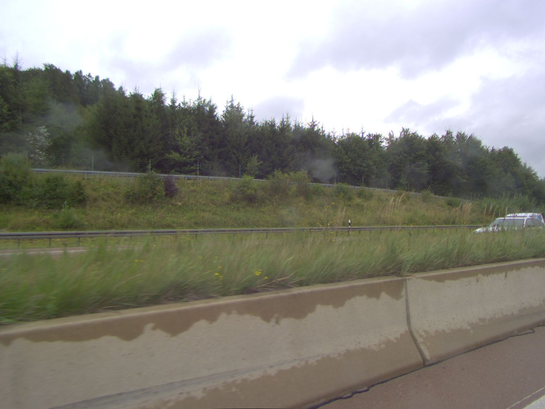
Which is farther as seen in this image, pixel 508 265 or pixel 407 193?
pixel 407 193

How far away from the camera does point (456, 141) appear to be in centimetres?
7013

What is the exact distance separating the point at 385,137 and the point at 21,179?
6053 centimetres

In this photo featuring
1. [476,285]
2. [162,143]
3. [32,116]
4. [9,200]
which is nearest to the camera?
[476,285]

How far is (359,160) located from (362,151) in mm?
1516

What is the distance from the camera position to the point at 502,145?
78.4 m

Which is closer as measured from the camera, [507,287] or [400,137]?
[507,287]

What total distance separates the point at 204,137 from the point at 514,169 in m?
70.3

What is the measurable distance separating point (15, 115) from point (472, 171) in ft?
244

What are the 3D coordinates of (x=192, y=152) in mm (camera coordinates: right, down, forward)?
(-9580, -5985, 39701)

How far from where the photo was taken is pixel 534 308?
485 centimetres

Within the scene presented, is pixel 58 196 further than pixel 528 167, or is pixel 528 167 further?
pixel 528 167

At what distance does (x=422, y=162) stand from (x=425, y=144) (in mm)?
6119

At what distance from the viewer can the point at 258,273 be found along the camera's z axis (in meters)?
2.73

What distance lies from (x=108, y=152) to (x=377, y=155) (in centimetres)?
4370

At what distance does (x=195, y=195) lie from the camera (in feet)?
99.2

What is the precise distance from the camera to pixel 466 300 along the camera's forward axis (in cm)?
411

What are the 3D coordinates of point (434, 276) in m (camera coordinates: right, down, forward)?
(1.79, 0.77, 3.82)

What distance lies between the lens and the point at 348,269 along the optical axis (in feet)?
11.0

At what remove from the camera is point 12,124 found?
1236 inches

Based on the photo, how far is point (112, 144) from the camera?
116 feet

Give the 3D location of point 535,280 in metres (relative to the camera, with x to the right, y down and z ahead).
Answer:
(4.03, 1.12, 5.36)

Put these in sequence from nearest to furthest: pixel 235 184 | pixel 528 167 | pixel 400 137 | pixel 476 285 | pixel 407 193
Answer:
1. pixel 476 285
2. pixel 235 184
3. pixel 407 193
4. pixel 400 137
5. pixel 528 167
